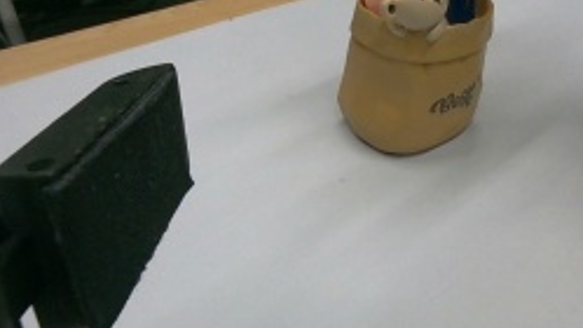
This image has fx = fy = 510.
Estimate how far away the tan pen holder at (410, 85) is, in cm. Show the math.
True size ≈ 7.6 cm
Opposite edges: (347, 58), (480, 81)
Size in the image = √((480 − 347)² + (81 − 58)²) = 135 px
Distance from the camera = focal length × true size / size in the image = 510 × 7.6 / 135 = 28.7 cm
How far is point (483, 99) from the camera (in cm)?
34.5
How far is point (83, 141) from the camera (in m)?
0.071
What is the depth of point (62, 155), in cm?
6.7
